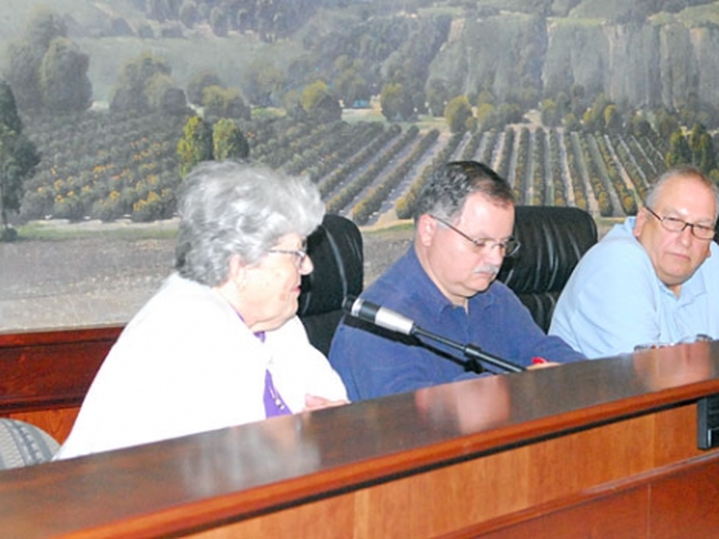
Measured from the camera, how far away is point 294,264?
6.76ft

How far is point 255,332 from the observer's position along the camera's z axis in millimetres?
2132

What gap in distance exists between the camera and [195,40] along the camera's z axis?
3.39m

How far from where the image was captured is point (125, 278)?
132 inches

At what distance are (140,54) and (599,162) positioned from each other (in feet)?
5.67

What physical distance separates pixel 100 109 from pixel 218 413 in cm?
158

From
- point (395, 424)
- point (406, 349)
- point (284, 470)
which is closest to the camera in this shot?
point (284, 470)

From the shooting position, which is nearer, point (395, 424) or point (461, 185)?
point (395, 424)

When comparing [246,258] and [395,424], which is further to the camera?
[246,258]

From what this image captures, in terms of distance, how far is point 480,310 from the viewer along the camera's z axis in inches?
107

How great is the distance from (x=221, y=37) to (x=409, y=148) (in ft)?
2.36

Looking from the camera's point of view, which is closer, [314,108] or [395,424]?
[395,424]

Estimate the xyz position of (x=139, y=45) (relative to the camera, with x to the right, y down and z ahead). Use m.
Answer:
(-0.53, -0.55, 3.29)

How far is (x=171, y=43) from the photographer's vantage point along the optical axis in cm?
335

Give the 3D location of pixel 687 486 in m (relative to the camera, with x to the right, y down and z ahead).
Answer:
(0.44, 0.29, 1.76)

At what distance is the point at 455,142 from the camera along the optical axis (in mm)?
4010

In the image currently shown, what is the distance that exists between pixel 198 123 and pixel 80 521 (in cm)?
247

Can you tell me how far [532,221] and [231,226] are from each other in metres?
1.53

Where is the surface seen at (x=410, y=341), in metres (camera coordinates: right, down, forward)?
(0.10, 0.13, 2.47)

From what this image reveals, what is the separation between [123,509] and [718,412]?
984mm

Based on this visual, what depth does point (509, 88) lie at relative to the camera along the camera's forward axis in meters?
4.15

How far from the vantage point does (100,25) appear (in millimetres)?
3229

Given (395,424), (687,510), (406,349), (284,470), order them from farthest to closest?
(406,349) > (687,510) > (395,424) > (284,470)
